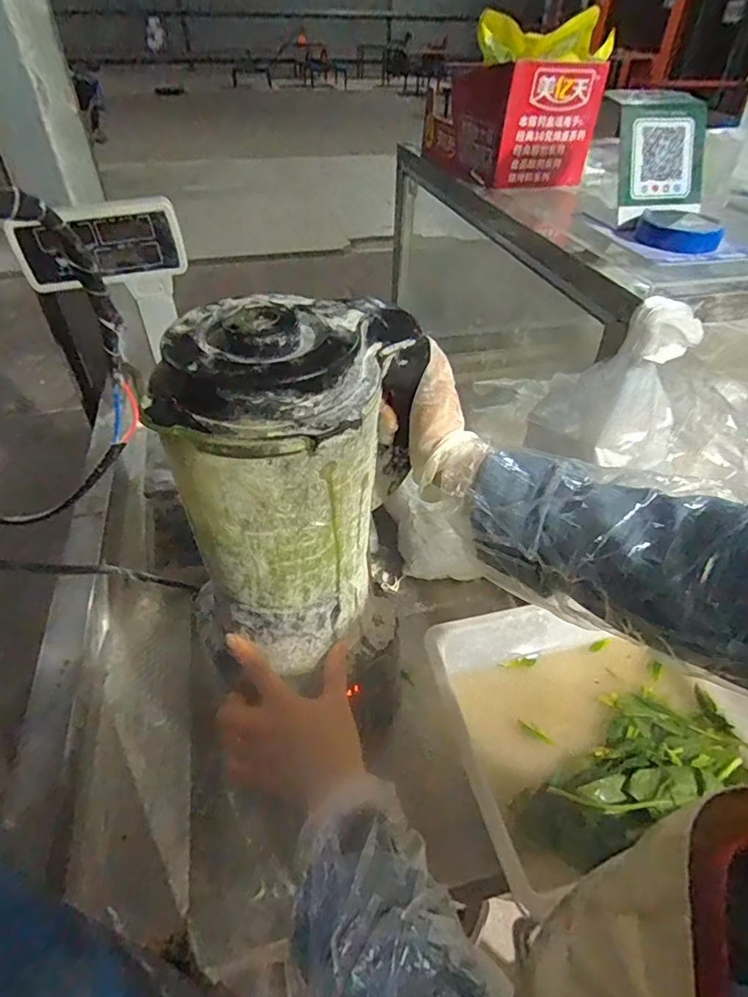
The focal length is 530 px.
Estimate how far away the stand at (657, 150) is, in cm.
56.4
